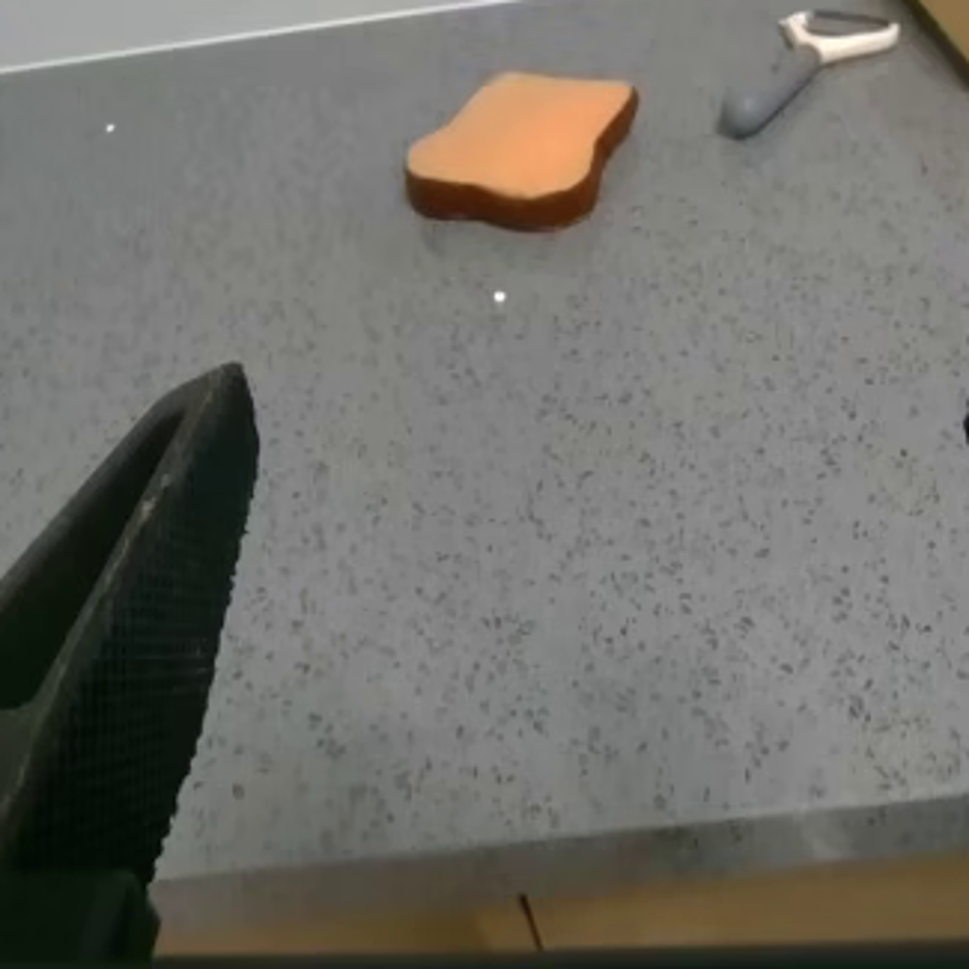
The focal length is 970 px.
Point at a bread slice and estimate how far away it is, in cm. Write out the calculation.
Position in the image: (505, 168)
Edges: (418, 141), (607, 159)
Size in pixels = √((607 − 418)² + (159 − 141)²) = 190 px
Actual size ≈ 9.5 cm
Depth = focal length × actual size / size in pixels = 970 × 9.5 / 190 = 48.5 cm
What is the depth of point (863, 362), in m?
0.370
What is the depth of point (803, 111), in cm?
50.3
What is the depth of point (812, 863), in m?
0.257
